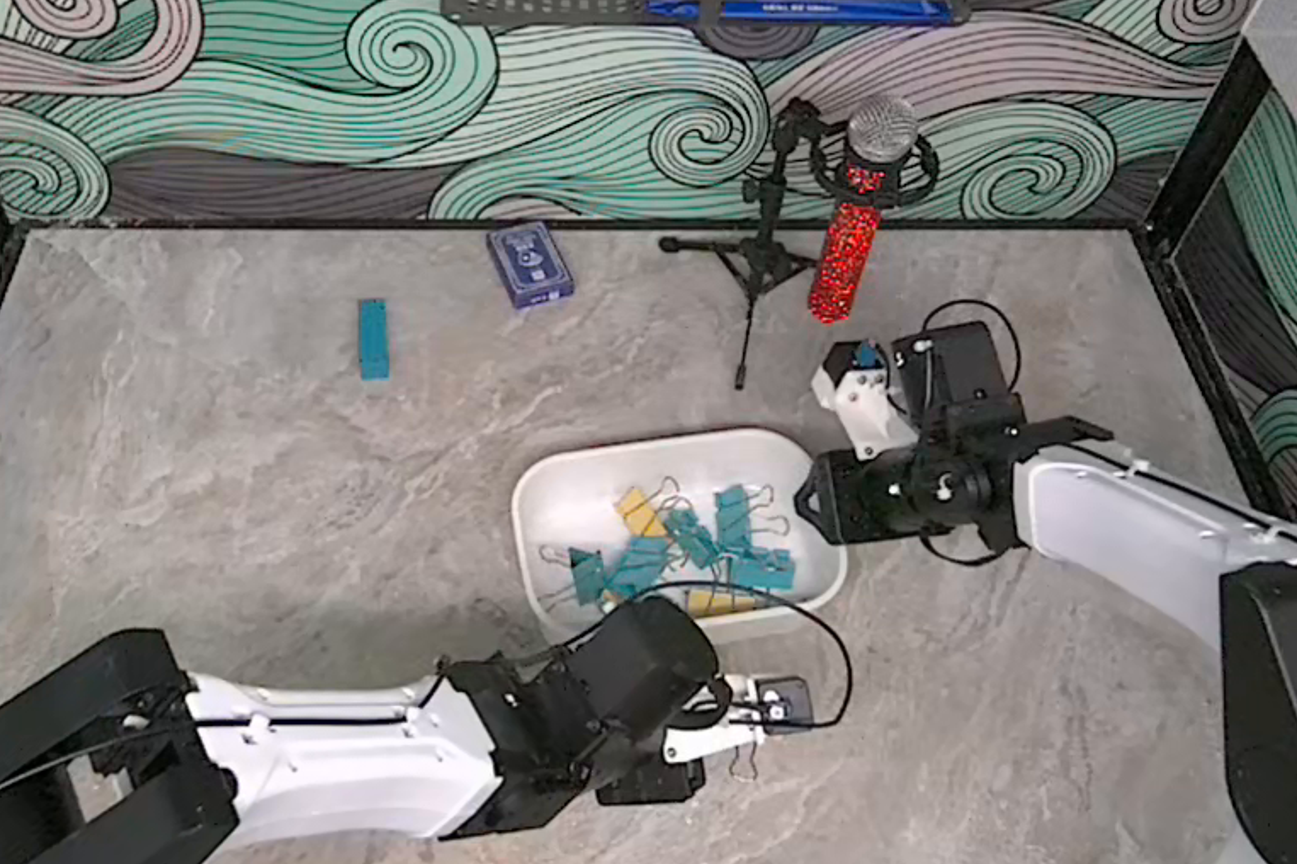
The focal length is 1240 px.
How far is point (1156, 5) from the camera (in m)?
1.091
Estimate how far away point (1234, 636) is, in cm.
50.6
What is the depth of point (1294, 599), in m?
0.491
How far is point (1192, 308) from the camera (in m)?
1.235
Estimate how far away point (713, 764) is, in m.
0.890
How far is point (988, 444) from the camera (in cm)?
71.3
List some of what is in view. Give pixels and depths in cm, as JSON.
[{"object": "red glitter microphone", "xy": [881, 138], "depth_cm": 92.2}, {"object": "blue card box", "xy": [532, 269], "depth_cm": 118.3}, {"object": "black microphone tripod stand", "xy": [806, 152], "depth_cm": 98.0}]
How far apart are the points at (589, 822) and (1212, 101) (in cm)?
86.5
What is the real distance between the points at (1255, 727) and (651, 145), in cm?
80.9
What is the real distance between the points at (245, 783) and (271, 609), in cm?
50.4
